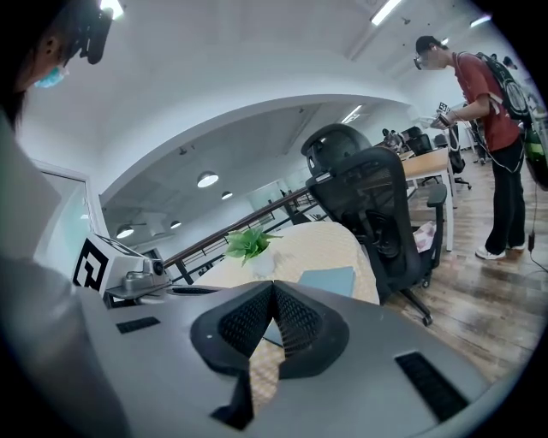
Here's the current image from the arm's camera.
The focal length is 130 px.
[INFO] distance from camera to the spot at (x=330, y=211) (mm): 707
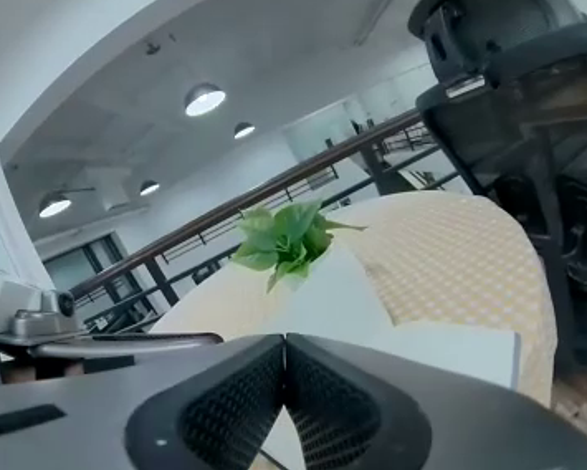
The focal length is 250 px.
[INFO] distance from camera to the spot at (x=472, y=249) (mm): 367
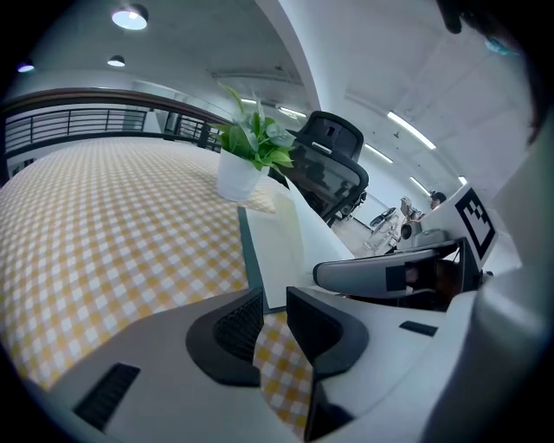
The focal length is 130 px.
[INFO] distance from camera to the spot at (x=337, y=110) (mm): 2759
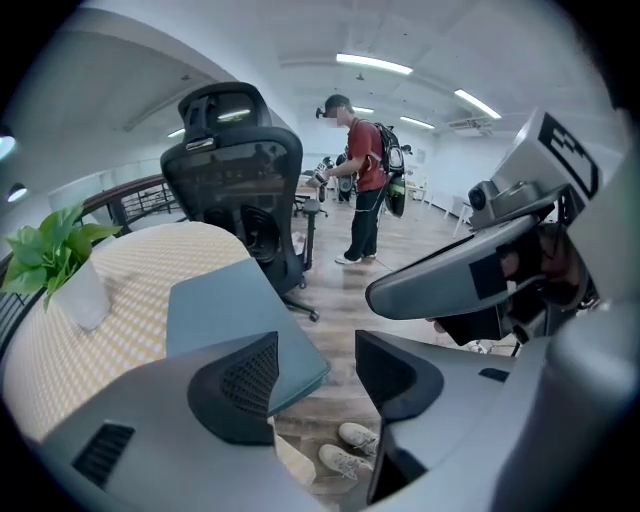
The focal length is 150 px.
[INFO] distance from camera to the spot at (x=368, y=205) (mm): 1249
